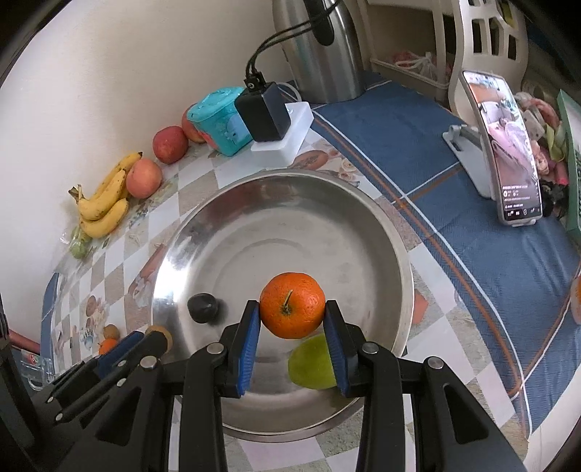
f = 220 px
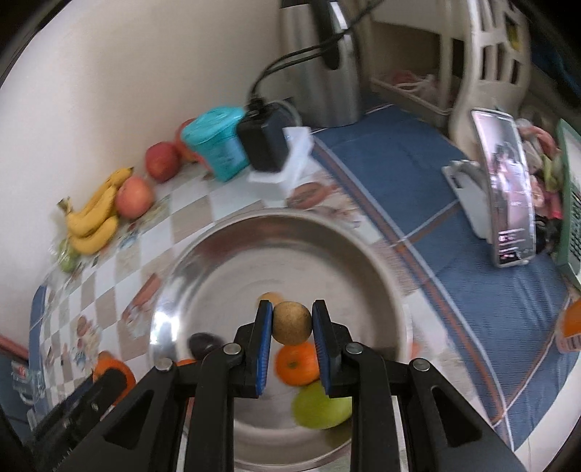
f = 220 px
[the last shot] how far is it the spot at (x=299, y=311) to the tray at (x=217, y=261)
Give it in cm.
Approx. 13.8 cm

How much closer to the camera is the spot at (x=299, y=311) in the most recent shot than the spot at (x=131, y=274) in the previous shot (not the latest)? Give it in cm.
14.8 cm

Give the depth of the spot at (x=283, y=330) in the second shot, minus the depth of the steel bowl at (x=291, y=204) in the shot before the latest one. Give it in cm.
-10.4 cm

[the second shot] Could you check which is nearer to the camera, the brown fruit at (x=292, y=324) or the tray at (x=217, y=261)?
The brown fruit

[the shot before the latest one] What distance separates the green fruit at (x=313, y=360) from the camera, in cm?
Approx. 12.7 cm

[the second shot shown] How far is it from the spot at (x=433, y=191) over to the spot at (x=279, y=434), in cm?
Approx. 29.8 cm

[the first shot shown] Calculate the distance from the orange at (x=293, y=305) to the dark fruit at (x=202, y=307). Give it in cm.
Approx. 11.3 cm

